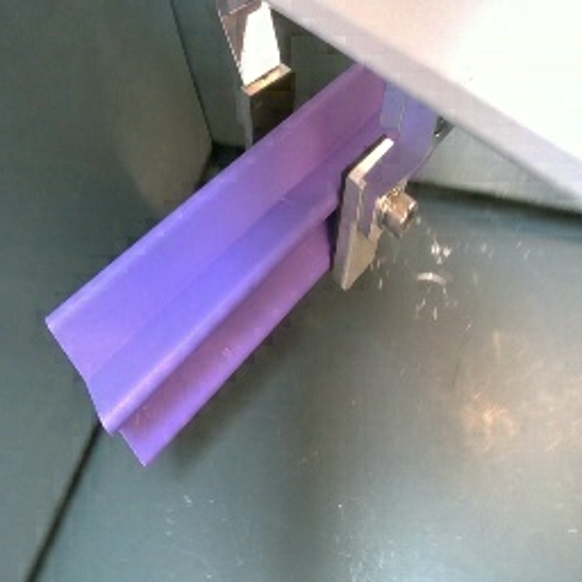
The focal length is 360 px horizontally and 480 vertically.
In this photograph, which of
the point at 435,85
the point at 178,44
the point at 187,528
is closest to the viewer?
the point at 435,85

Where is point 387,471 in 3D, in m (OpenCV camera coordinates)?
(0.041, 0.053, 0.139)

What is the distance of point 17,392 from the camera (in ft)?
0.413

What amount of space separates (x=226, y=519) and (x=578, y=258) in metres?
0.196

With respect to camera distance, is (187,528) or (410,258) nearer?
(187,528)

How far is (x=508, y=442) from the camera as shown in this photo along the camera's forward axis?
0.143 metres

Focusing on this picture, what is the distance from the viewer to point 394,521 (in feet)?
0.431

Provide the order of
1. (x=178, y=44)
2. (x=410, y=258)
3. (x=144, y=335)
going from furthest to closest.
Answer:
(x=178, y=44) → (x=410, y=258) → (x=144, y=335)

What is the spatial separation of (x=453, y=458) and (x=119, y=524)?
131 millimetres

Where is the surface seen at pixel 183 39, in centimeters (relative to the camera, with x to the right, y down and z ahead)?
(-6.0, -11.3, 20.9)

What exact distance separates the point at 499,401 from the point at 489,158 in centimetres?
9.5

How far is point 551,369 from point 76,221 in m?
0.211

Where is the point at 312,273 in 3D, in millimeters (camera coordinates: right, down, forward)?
(12, -6, 144)

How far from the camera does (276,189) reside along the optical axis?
0.128 metres

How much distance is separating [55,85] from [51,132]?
0.017 meters

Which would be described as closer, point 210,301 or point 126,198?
point 210,301

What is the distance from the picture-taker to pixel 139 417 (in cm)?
11.5

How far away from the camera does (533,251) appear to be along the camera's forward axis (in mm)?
184

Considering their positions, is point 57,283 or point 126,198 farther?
point 126,198

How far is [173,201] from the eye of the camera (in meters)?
0.186

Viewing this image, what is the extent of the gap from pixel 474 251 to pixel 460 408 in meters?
0.068

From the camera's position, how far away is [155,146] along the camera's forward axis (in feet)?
0.601

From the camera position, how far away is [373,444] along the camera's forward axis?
0.472ft
